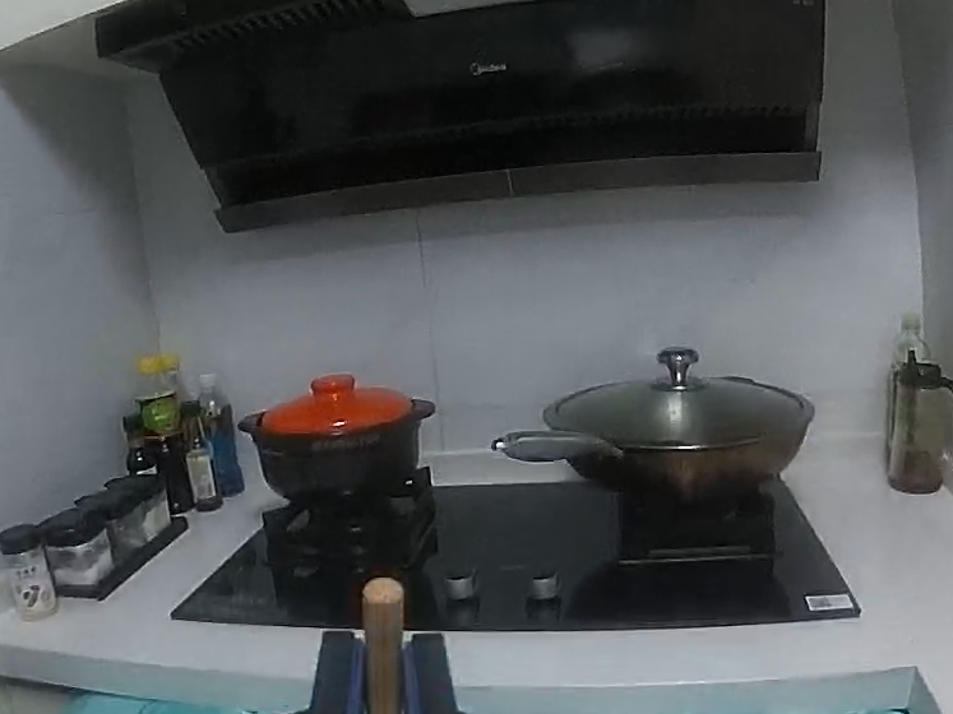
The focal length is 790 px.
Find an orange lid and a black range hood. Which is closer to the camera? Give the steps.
Orange lid: pixel (337, 406), depth: about 95.7 cm
Black range hood: pixel (584, 42), depth: about 85.6 cm
Comparison: 85.6 < 95.7
Answer: black range hood
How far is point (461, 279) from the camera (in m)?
1.171
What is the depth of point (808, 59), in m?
0.790
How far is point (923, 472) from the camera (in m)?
0.912
